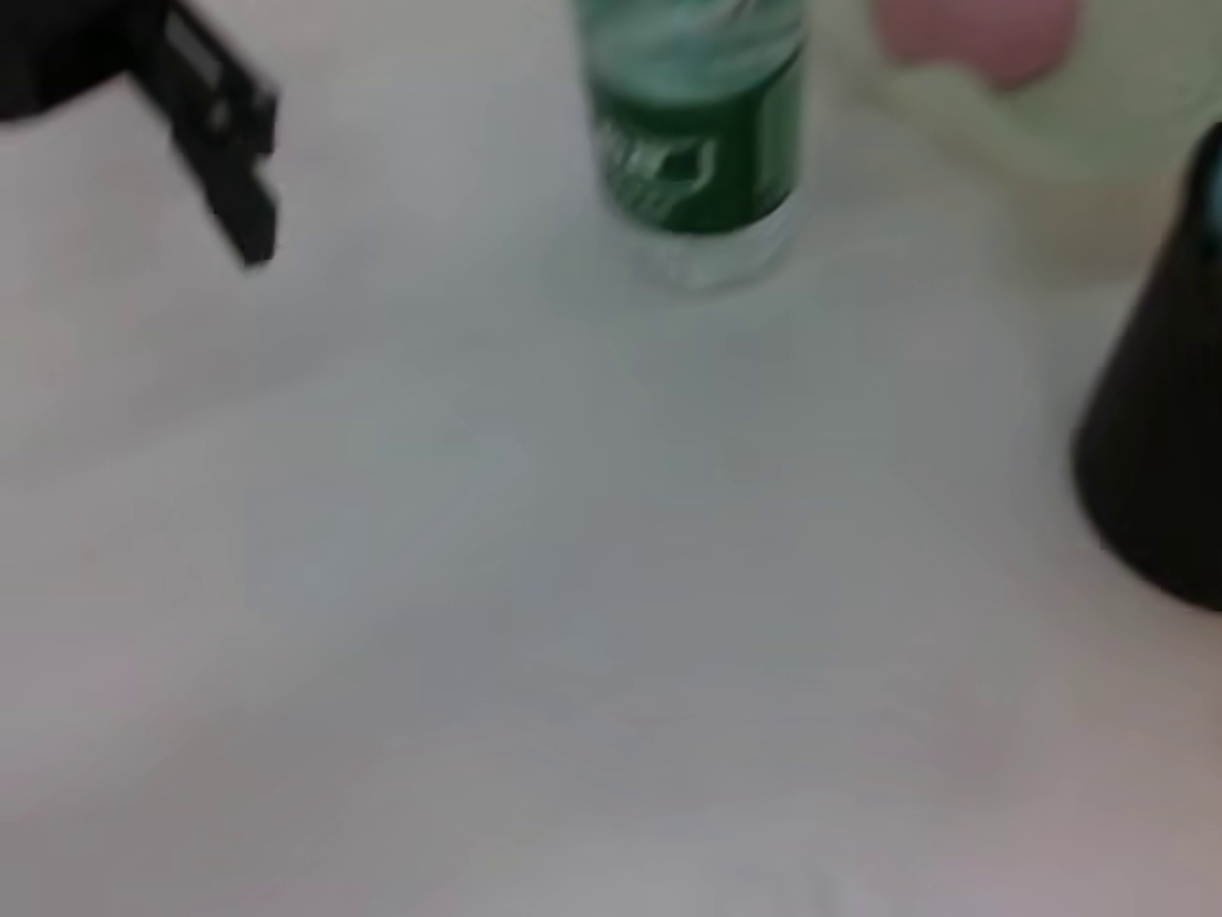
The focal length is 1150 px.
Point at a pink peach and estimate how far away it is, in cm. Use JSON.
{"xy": [974, 39], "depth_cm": 35.8}
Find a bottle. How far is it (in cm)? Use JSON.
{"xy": [697, 134], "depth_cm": 29.8}
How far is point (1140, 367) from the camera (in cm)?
26.4
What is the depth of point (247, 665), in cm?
30.6
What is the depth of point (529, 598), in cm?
30.8
